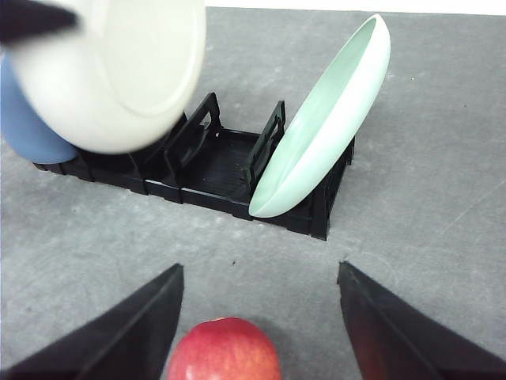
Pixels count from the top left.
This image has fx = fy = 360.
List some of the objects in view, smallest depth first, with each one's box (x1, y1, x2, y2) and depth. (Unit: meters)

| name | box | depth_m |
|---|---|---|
| red apple | [168, 317, 281, 380] | 0.230 |
| blue bowl | [0, 56, 77, 164] | 0.371 |
| black dish rack | [34, 93, 354, 240] | 0.447 |

